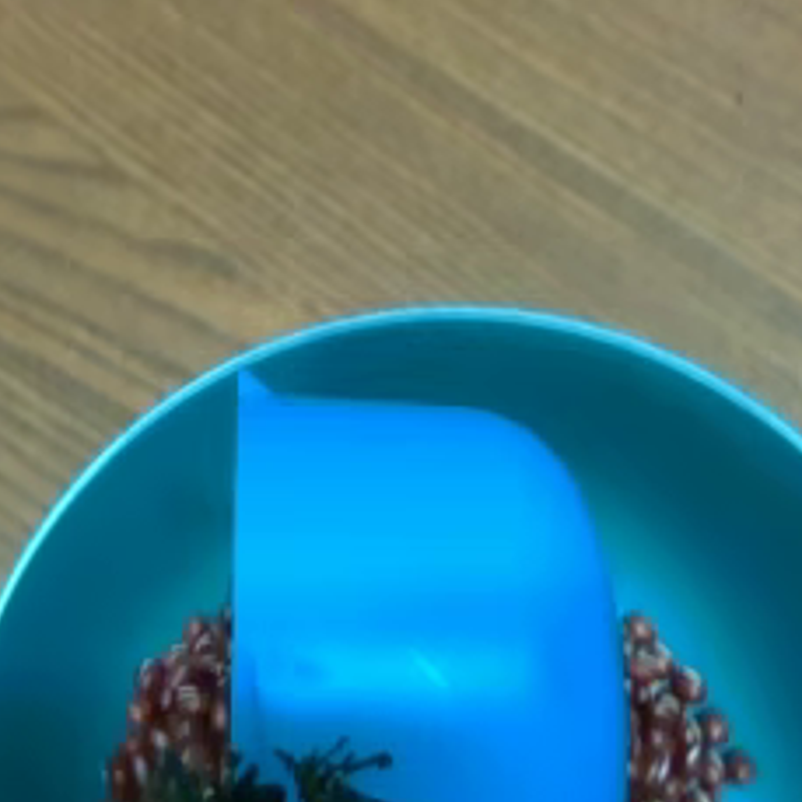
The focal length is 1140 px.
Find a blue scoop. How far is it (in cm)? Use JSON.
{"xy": [422, 593], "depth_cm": 12.2}
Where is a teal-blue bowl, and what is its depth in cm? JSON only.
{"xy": [758, 555], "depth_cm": 21.6}
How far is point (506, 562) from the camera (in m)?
0.125
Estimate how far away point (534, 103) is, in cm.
34.3
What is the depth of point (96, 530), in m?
0.208
